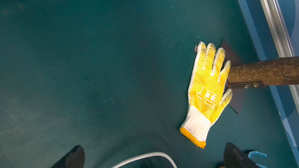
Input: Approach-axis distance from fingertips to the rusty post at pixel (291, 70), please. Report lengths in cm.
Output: 17.0
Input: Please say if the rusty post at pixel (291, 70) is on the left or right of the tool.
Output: right
